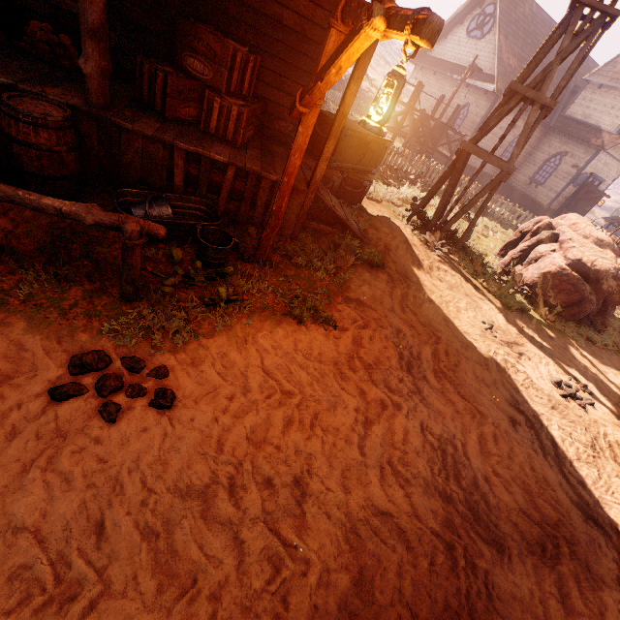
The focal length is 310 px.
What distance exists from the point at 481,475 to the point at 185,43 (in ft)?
22.8

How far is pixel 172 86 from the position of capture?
14.7ft

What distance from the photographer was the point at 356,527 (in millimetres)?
2549

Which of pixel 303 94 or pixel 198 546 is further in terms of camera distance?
pixel 303 94

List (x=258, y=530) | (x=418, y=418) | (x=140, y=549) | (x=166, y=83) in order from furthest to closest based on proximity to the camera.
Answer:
1. (x=166, y=83)
2. (x=418, y=418)
3. (x=258, y=530)
4. (x=140, y=549)

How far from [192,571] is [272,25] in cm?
702

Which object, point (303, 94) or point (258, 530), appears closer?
point (258, 530)

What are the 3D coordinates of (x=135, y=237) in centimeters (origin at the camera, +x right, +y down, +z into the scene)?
(-159, -66, 281)

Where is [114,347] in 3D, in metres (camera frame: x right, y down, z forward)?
(-1.81, 0.35, 2.87)

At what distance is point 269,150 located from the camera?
5.66 meters

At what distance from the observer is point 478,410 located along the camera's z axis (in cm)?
424

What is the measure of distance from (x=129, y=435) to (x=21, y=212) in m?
3.16

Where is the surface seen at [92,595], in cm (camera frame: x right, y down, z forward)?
(-122, 160, 174)

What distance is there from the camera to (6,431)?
2.13 meters

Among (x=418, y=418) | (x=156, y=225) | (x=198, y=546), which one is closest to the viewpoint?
(x=198, y=546)

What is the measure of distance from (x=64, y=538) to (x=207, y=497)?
842 millimetres

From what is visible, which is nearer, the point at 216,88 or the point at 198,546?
the point at 198,546

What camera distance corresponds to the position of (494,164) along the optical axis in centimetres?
763

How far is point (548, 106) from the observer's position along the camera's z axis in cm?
684

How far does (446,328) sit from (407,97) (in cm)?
2835

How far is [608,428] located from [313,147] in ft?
25.6

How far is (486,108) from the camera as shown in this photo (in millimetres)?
19797

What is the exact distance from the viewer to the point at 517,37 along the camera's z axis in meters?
19.5
